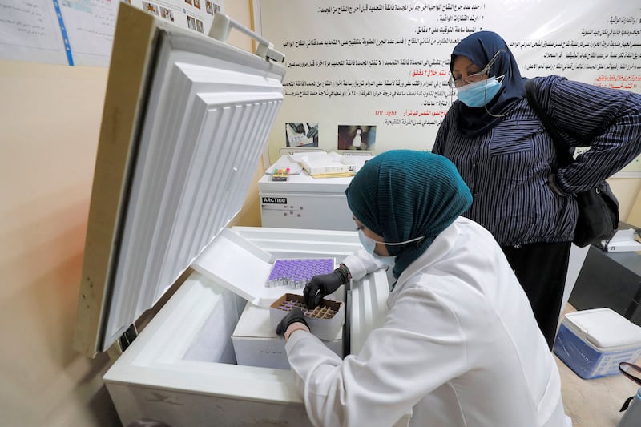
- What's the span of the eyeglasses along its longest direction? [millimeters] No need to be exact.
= 185
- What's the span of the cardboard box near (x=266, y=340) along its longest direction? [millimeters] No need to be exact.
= 250
